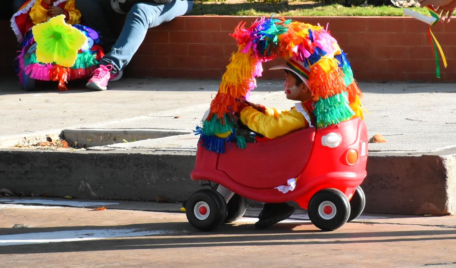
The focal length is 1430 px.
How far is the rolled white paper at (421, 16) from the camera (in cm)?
889.8
